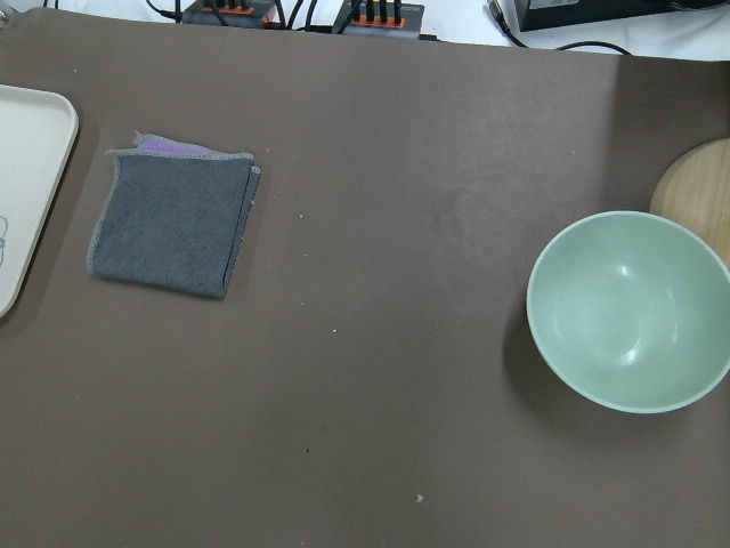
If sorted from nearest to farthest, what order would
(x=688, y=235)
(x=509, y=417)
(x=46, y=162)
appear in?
1. (x=688, y=235)
2. (x=509, y=417)
3. (x=46, y=162)

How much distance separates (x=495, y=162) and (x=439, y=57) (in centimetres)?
11.2

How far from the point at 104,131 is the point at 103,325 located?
18.2 cm

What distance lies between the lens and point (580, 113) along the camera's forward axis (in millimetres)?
442

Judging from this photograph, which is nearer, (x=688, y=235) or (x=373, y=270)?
(x=688, y=235)

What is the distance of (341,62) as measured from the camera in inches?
18.85

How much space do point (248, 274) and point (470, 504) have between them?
24.6cm

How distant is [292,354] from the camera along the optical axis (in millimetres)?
418

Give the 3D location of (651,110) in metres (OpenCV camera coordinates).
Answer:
(0.236, -0.134, 0.435)

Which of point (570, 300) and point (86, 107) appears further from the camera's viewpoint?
point (86, 107)

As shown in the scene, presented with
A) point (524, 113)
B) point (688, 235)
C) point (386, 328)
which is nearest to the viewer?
point (688, 235)

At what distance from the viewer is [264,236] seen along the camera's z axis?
445mm

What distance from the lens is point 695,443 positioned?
37.1 cm

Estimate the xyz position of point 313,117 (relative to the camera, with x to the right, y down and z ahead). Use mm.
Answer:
(-47, -138, 468)

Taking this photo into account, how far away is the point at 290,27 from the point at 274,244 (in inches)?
9.89

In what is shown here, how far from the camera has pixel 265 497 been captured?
15.51 inches

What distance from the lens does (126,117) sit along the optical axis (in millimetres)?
489

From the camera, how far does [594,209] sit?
0.420 meters

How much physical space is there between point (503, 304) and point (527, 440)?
10.1cm

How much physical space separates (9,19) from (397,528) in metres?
0.604

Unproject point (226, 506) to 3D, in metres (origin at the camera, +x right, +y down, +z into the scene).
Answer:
(-0.105, 0.175, 0.395)

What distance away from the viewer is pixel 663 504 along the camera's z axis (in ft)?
1.194

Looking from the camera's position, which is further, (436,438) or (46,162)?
(46,162)
